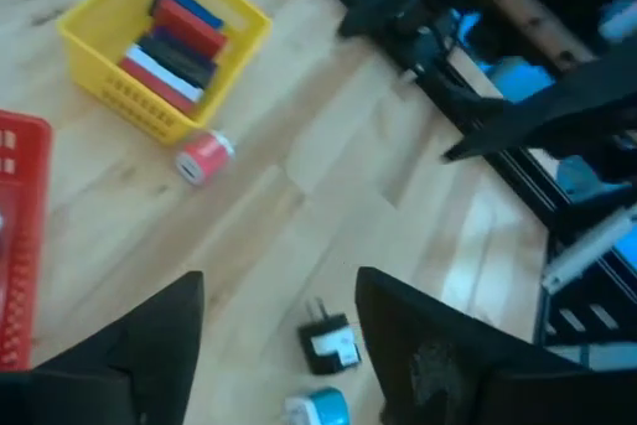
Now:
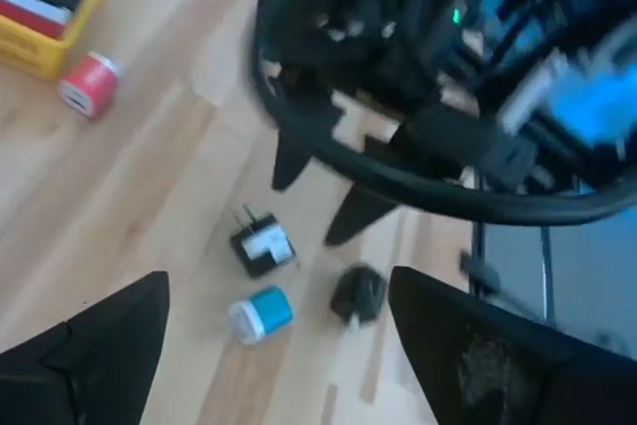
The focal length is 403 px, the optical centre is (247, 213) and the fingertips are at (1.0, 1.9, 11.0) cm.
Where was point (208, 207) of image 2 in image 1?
[282, 293]
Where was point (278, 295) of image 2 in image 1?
[338, 398]
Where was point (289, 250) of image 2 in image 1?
[356, 356]
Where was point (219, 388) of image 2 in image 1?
out of view
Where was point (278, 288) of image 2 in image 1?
[339, 391]
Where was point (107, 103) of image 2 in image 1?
[213, 176]
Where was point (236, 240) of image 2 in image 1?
[304, 334]
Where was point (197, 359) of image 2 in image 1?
out of view
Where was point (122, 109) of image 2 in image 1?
[222, 182]
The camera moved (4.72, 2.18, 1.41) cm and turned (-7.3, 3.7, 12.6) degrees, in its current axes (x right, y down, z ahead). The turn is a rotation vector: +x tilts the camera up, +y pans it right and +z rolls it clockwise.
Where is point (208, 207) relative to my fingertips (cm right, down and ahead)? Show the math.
In image 1: (282, 293)
Lens distortion: small
With the camera's turn undone = (282, 293) rotated by (7.3, -3.7, -12.6) degrees = (266, 234)
Disparity in x = 266 - 208 = 58 px
Pixels from centre = 266 - 247 = 19 px
Depth = (focal length * move right - pixels from centre * move ahead) / disparity = (403 * 4.72 - 19 * 1.41) / 58 = (1902.16 - 26.79) / 58 = 1875.37 / 58 = 32.3 cm
Right of the camera = (x - centre x) * depth / focal length = (208 - 247) * 32.3 / 403 = -3.1 cm
Down from the camera = (y - centre y) * depth / focal length = (207 - 213) * 32.3 / 403 = -0.5 cm
From the fingertips = (right, down, depth) - fingertips = (-3.1, -0.5, 32.3) - (1.0, 1.9, 11.0) = (-4.1, -2.4, 21.3) cm
Would closing now pinch that exact spot? no
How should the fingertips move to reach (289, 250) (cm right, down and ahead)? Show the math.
In image 1: (356, 356)
Lens distortion: small
With the camera's turn undone = (356, 356) rotated by (7.3, -3.7, -12.6) degrees = (347, 276)
Disparity in x = 347 - 289 = 58 px
Pixels from centre = 347 - 247 = 100 px
Depth = (focal length * move right - pixels from centre * move ahead) / disparity = (403 * 4.72 - 100 * 1.41) / 58 = (1902.16 - 141) / 58 = 1761.16 / 58 = 30.4 cm
Right of the camera = (x - centre x) * depth / focal length = (289 - 247) * 30.4 / 403 = 3.2 cm
Down from the camera = (y - centre y) * depth / focal length = (250 - 213) * 30.4 / 403 = 2.8 cm
From the fingertips = (right, down, depth) - fingertips = (3.2, 2.8, 30.4) - (1.0, 1.9, 11.0) = (2.2, 0.9, 19.4) cm
Would closing now pinch that exact spot? no
